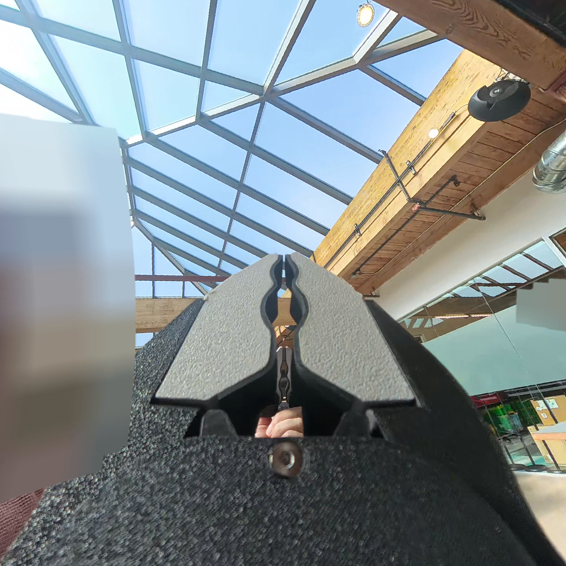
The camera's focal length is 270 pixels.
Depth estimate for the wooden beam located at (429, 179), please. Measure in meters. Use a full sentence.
Relative to the camera, the wooden beam located at (429, 179) sits at a depth of 2.997 meters.
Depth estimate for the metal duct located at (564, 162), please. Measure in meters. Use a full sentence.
Relative to the camera, the metal duct located at (564, 162) sits at a depth of 2.262 meters.
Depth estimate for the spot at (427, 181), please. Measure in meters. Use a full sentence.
Relative to the camera, the spot at (427, 181) sits at a depth of 3.024 meters.
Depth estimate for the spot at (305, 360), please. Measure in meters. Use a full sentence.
Relative to the camera, the spot at (305, 360) sits at a depth of 0.073 meters.
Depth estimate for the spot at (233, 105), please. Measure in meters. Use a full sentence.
Relative to the camera, the spot at (233, 105) sits at a depth of 3.735 meters.
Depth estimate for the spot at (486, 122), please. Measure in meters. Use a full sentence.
Relative to the camera, the spot at (486, 122) sits at a depth of 2.479 meters.
